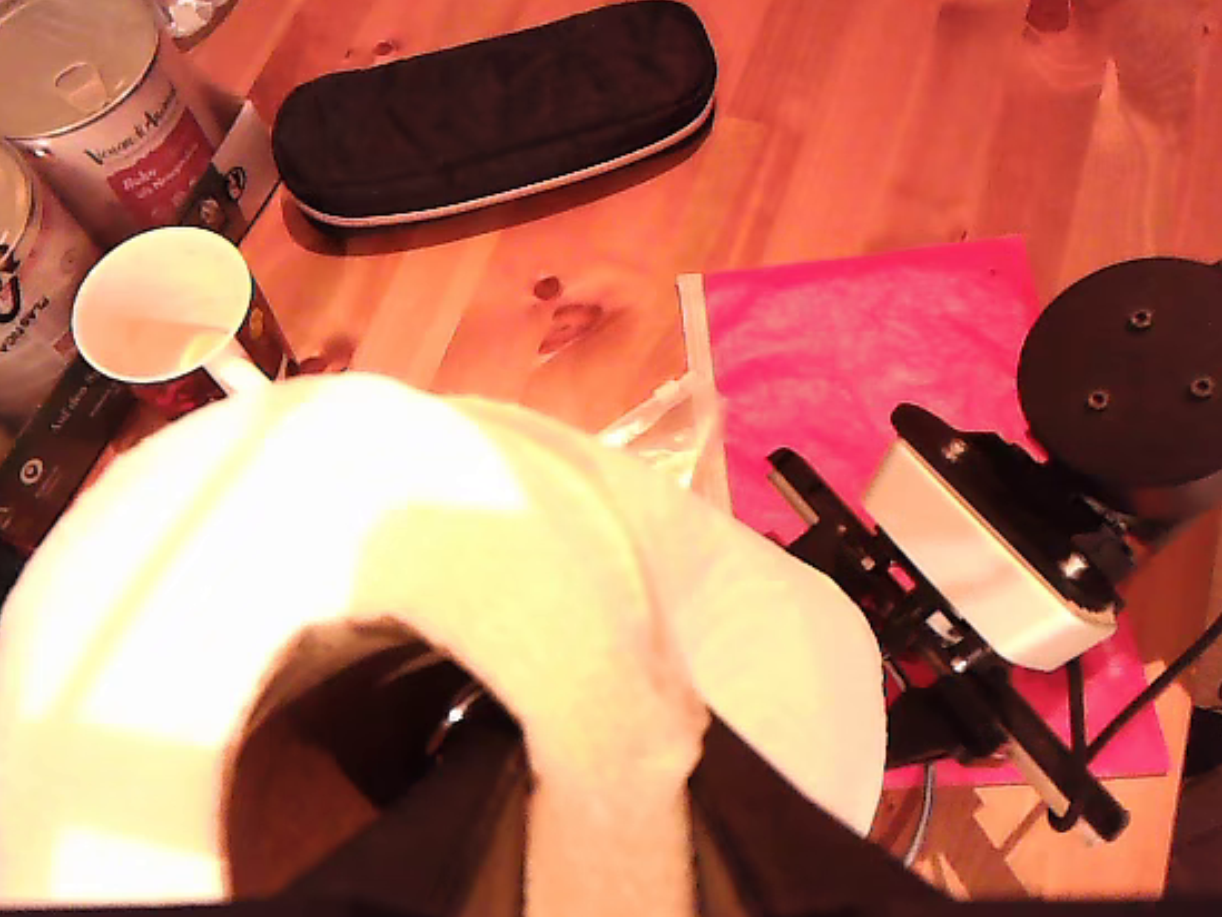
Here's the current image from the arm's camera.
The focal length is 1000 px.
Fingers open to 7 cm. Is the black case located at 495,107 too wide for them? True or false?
true
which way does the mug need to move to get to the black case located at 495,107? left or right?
right
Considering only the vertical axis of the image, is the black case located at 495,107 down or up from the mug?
up
